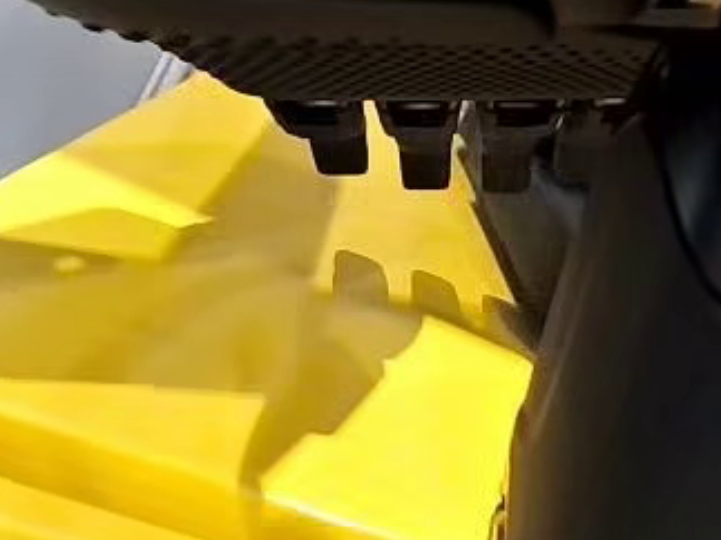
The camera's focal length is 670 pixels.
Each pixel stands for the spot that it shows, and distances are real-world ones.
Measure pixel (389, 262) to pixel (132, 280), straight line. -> 7.4cm
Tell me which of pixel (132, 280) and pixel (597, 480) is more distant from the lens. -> pixel (132, 280)
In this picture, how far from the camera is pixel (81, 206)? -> 17.6cm
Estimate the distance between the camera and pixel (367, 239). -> 21.4cm
